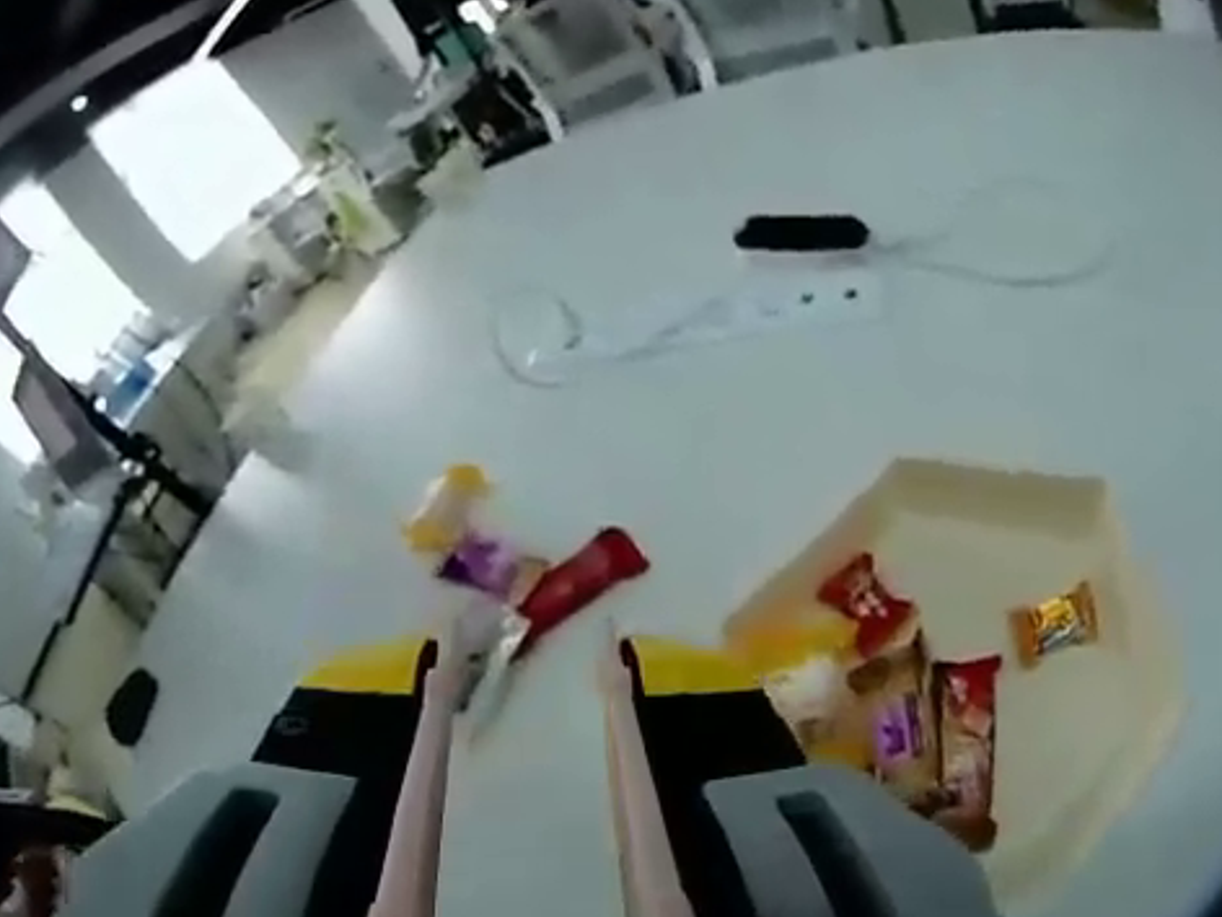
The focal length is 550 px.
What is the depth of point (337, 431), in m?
0.60
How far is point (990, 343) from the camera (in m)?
0.25
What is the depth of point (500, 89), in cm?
372.9
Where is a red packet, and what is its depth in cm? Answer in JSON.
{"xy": [609, 560], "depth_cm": 29.2}
